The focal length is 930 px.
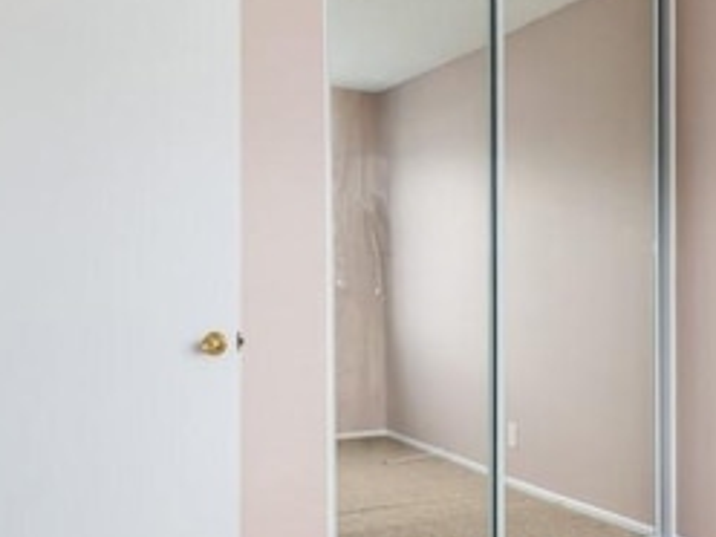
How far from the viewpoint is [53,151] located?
2908 mm

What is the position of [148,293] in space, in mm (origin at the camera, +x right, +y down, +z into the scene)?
(-588, 72, 2887)

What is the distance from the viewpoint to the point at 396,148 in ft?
11.2

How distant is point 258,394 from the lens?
3017mm

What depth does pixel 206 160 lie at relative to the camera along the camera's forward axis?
287 centimetres

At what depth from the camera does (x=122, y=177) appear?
2888mm

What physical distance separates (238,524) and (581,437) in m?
1.49

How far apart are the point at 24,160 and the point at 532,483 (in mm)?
2130

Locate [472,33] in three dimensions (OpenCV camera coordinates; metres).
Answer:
(0.44, -0.88, 3.47)

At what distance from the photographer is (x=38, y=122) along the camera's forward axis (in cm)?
291

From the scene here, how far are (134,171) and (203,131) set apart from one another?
0.76 feet

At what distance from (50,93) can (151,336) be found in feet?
2.49

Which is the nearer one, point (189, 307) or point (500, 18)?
point (189, 307)

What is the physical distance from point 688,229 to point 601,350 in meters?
0.61

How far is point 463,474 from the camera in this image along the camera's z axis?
3.51 metres

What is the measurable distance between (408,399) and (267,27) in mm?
1391

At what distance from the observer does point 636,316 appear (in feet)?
12.4

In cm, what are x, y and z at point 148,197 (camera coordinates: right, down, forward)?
(-59, -21, 288)

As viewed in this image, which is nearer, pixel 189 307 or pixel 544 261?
pixel 189 307

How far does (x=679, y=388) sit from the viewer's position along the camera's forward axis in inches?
146
